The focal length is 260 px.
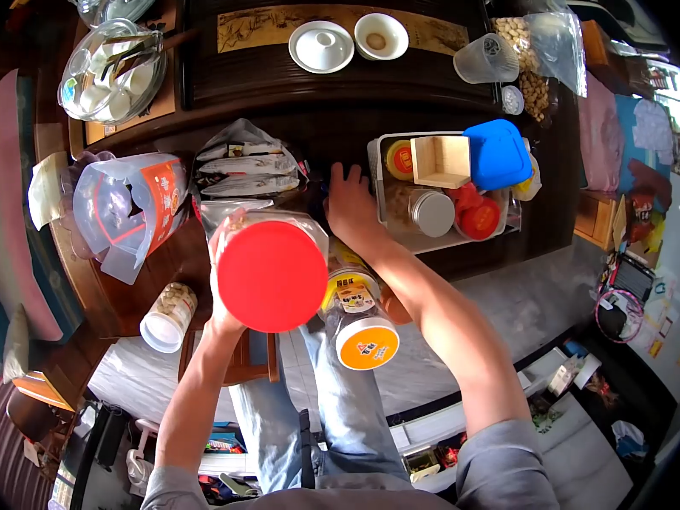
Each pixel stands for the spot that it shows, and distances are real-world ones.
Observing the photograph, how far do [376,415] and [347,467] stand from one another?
14.9cm

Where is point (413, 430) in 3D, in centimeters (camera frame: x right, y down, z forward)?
(58.3, 133.4, 162.0)

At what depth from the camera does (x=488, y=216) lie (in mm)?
432

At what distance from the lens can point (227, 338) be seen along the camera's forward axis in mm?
325

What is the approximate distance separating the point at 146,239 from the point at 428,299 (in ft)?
1.077

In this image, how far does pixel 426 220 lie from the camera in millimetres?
342

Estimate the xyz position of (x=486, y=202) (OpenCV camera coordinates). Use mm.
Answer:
(272, -97, 427)

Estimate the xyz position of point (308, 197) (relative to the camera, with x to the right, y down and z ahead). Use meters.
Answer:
(-0.054, -0.100, 0.444)

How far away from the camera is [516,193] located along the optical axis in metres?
0.531

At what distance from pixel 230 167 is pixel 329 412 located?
579 mm

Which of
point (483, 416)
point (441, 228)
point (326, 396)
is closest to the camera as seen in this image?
point (483, 416)

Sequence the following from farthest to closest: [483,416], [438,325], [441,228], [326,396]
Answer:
[326,396] → [441,228] → [438,325] → [483,416]

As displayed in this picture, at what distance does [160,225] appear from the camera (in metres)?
0.273

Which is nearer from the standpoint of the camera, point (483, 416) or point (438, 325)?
point (483, 416)

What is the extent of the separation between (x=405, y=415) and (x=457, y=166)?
2.213 meters

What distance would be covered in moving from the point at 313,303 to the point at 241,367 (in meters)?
0.555

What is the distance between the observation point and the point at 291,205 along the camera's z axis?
0.402m

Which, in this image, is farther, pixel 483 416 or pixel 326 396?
pixel 326 396

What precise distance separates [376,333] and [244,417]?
0.555 metres

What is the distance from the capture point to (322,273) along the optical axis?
20.8 cm

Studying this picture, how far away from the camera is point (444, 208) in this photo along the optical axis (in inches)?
13.49

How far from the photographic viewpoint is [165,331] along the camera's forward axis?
1.406 feet

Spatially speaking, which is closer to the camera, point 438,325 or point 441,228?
point 438,325
